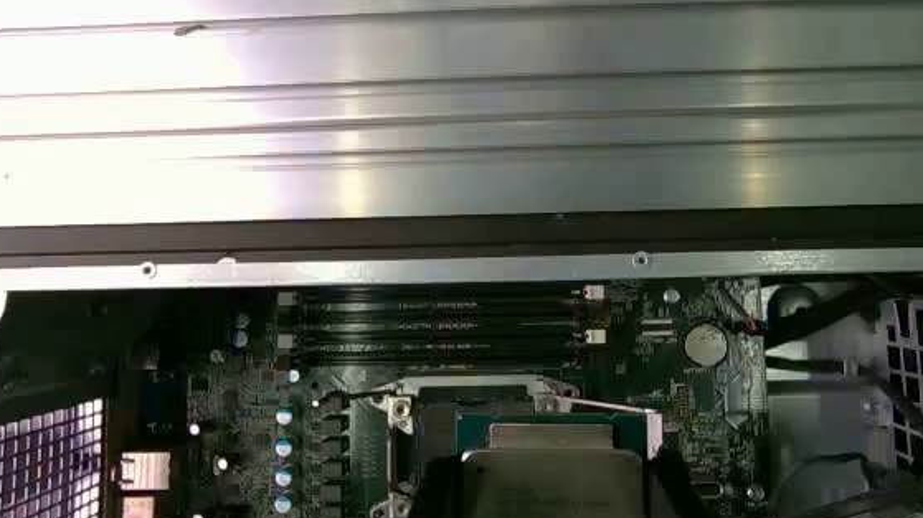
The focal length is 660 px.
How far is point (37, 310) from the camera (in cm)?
21.2
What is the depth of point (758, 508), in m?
0.309
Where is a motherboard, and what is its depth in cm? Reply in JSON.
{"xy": [299, 452], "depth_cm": 32.0}
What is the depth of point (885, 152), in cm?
35.5
